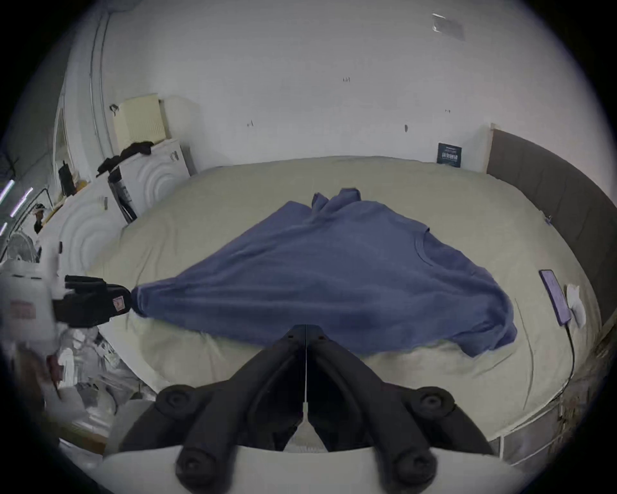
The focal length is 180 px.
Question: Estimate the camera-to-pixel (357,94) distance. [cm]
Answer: 75.5 centimeters

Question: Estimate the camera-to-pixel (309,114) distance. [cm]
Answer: 89.2 centimeters

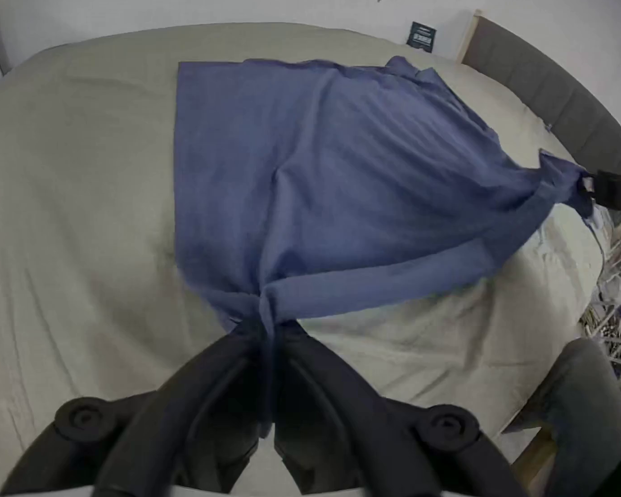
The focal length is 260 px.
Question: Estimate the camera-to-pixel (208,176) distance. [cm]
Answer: 22.8 centimeters

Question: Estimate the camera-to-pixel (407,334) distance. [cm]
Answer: 20.3 centimeters

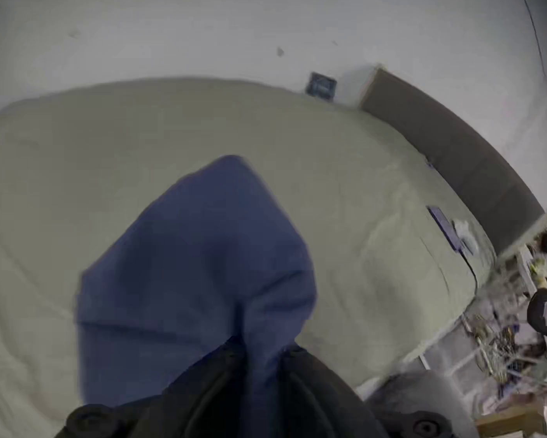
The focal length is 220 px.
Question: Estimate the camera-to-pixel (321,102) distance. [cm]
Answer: 96.6 centimeters

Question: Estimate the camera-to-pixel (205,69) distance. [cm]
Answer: 85.5 centimeters

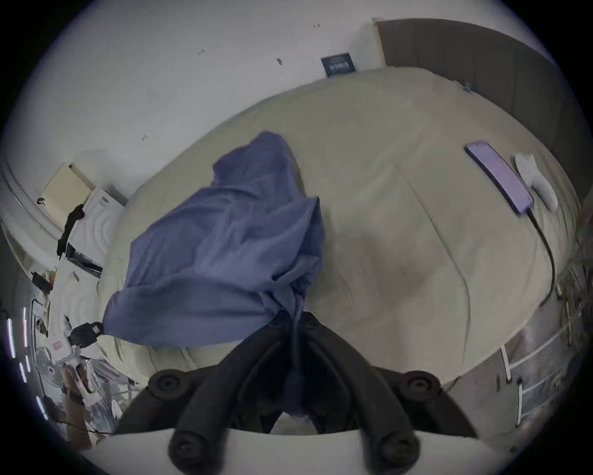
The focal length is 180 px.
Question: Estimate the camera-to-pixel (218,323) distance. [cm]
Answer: 19.5 centimeters

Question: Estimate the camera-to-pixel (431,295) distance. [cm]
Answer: 14.1 centimeters

